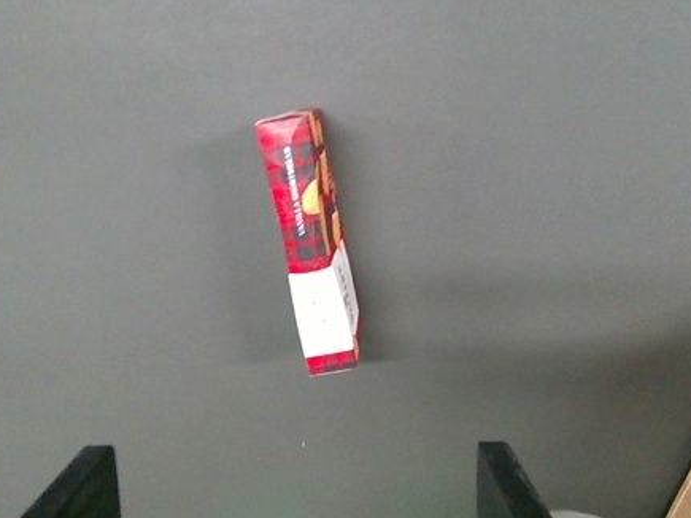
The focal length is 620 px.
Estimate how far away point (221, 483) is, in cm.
65.8
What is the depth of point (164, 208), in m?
0.588
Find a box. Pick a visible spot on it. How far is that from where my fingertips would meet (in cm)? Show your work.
Where the fingertips would meet: at (292, 447), depth ≈ 16.3 cm
Box: at (293, 145), depth ≈ 46.3 cm
Ahead = object depth − fingertip depth = 46.3 − 16.3 = 30.0 cm
Right of the fingertips ≈ -2.2 cm
Down from the fingertips ≈ -13.1 cm
Total distance = √(ahead² + right² + down²) = √(30.0² + (-2.2)² + (-13.1)²) = 32.8 cm
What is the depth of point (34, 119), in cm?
57.3
